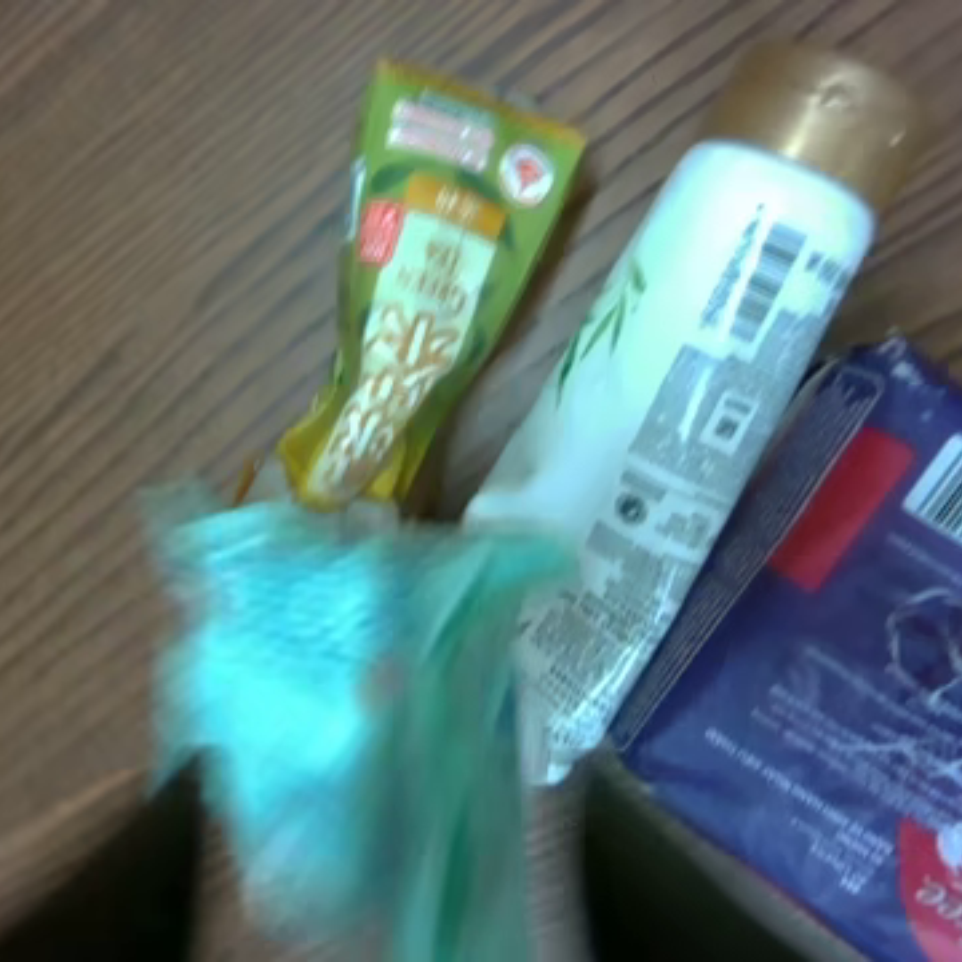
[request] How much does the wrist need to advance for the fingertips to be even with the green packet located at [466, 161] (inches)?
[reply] Still 5.6in.
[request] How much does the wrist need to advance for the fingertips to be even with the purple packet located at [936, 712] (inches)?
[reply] Still 3.0in.
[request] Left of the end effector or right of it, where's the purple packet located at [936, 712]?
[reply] For the purple packet located at [936, 712], it's right.
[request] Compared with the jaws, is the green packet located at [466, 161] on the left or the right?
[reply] Right.
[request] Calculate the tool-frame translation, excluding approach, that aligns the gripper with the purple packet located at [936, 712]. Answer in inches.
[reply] It's 4.6in to the right and 2.0in down.
